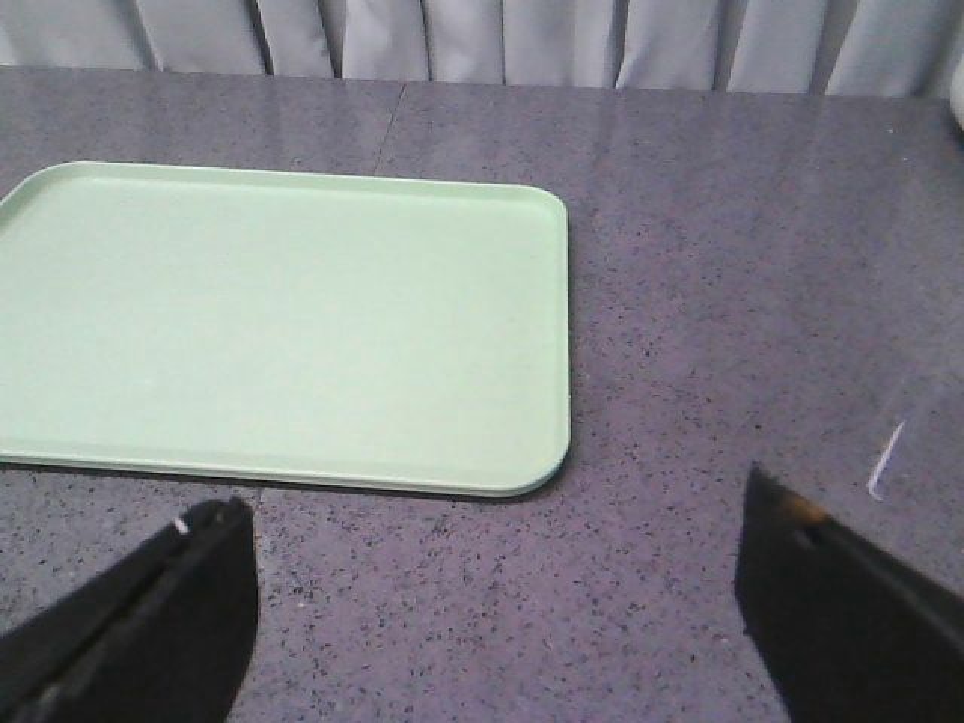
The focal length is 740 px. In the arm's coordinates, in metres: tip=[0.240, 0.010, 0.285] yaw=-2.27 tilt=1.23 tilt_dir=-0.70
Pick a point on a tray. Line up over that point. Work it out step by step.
Tray: pixel (213, 323)
Where the gripper would land: below the picture
Offset right in the picture ≈ -0.156 m
Offset up in the picture ≈ 0.260 m
Picture right, in the arm's axes = (cos(yaw), sin(yaw)) = (cos(-2.27), sin(-2.27)) = (-0.644, -0.765)
Picture up, in the arm's axes = (-sin(yaw), cos(yaw)) = (0.765, -0.644)
Move = offset right × picture right + offset up × picture up = -0.156 × (-0.644, -0.765) + 0.260 × (0.765, -0.644) = (0.299, -0.048) m
Goal = tip + move = (0.240, 0.010) + (0.299, -0.048) = (0.539, -0.038) m
Distance to move = √(0.299² + (-0.048)²) = 0.303 m
Already lined up (within 0.02 m)? 0.303 ≥ 0.02, so no
